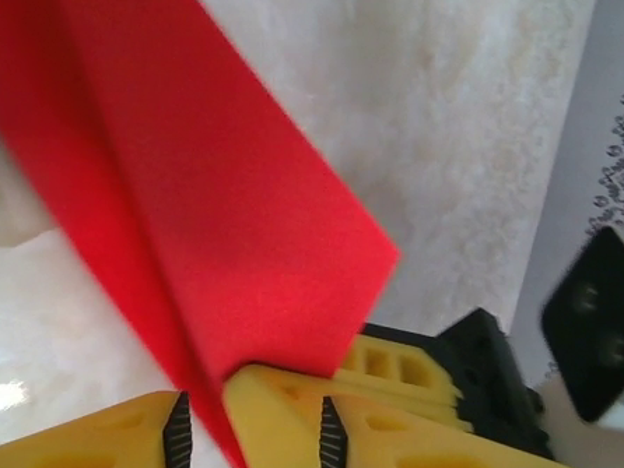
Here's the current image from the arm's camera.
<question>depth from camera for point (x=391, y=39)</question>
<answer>9.9 in</answer>
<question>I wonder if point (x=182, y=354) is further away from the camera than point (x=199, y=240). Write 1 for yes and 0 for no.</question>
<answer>1</answer>
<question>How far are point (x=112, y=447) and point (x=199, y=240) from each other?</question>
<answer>2.4 in</answer>
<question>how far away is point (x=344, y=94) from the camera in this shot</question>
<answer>9.0 in</answer>
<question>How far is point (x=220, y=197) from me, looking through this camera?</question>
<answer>4.6 in</answer>
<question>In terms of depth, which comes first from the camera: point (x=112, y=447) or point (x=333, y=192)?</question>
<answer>point (x=112, y=447)</answer>
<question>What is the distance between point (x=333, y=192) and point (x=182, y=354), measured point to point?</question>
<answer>3.1 in</answer>
